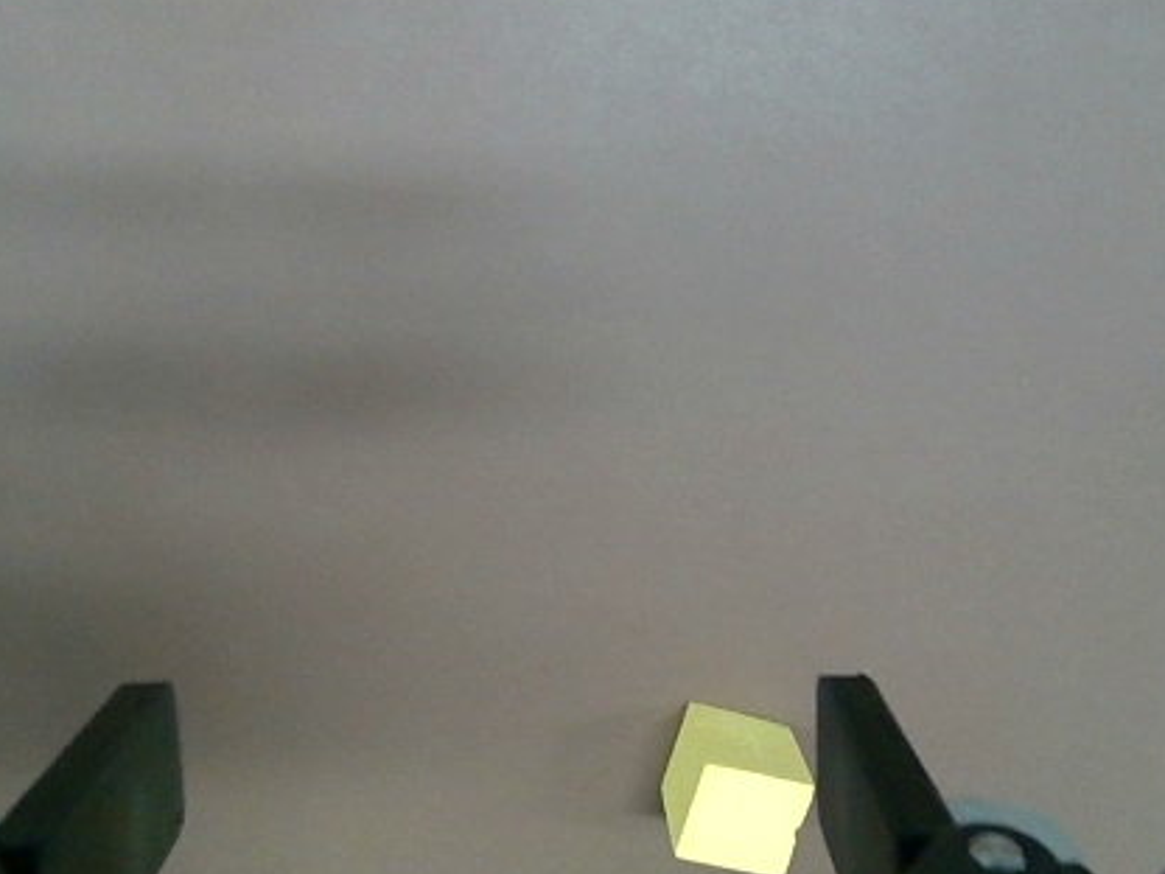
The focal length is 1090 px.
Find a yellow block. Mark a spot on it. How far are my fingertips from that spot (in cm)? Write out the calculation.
Where the fingertips would meet: at (500, 695), depth ≈ 16.4 cm
Yellow block: at (740, 791), depth ≈ 57.1 cm
Forward = object depth - fingertip depth = 57.1 - 16.4 = 40.7 cm
Right of the fingertips ≈ 10.0 cm
Down from the fingertips ≈ 20.0 cm
Distance = √(forward² + right² + down²) = √(40.7² + 10.0² + 20.0²) = 46.4 cm
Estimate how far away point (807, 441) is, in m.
0.593
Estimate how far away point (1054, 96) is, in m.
0.559
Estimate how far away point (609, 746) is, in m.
0.627
